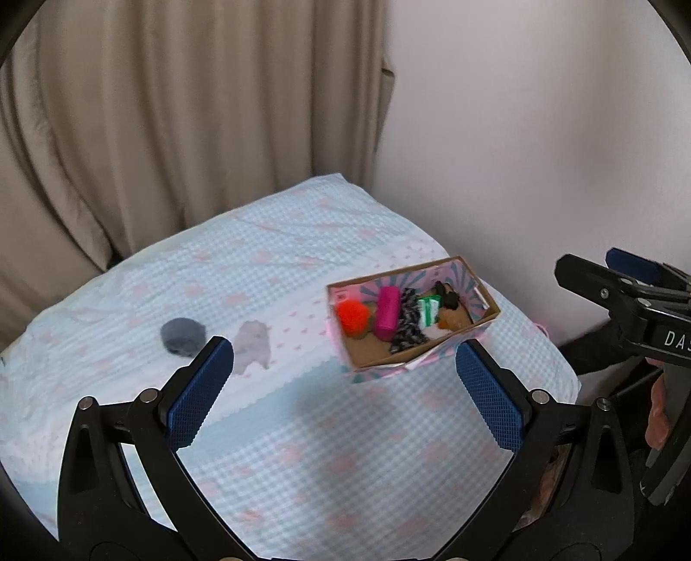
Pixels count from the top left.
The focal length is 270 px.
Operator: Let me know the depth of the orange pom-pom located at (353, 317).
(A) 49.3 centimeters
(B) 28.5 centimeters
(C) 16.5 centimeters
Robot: A
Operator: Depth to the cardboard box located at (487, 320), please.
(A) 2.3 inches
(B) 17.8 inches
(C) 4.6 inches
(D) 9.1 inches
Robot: B
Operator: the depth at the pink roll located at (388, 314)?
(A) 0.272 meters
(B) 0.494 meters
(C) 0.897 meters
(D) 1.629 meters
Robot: B
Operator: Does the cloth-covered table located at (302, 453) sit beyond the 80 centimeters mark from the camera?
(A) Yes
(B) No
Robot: B
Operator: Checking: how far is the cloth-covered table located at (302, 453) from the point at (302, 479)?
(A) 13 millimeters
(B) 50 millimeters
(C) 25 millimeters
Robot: B
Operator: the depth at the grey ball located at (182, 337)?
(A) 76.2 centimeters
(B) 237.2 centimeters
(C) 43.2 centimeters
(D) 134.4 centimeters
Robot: C
